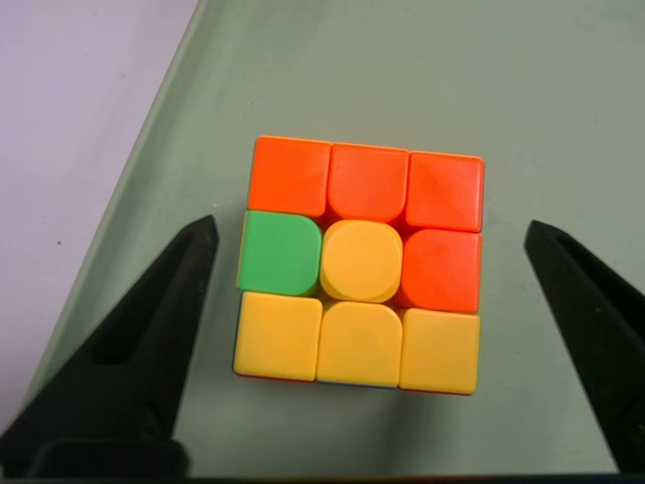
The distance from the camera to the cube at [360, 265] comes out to 98 millimeters.
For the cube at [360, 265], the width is 18 millimeters.
